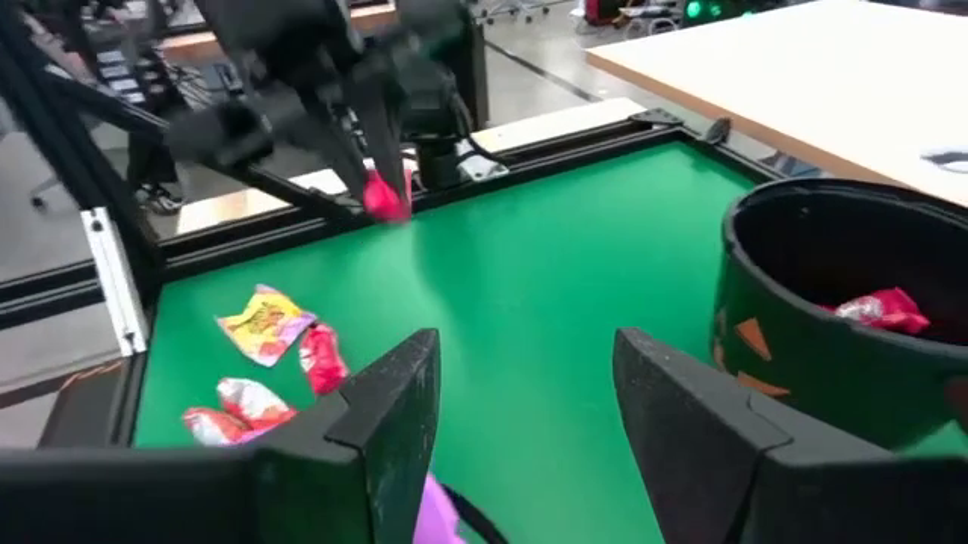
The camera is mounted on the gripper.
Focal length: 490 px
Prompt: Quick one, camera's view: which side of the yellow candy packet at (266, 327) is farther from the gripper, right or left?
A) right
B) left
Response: B

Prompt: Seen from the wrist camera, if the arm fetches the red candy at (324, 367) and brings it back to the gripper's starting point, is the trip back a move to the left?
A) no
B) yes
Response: A

